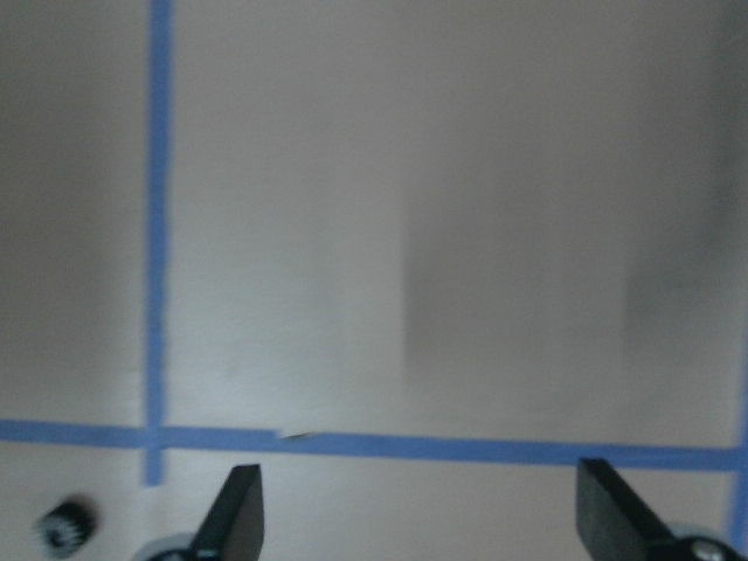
The end effector points straight at the small black toothed bearing gear after shifting 157 mm to the left and 67 mm down.
In the pointing direction, the distance still to close between the jaws and the small black toothed bearing gear is 84 mm.
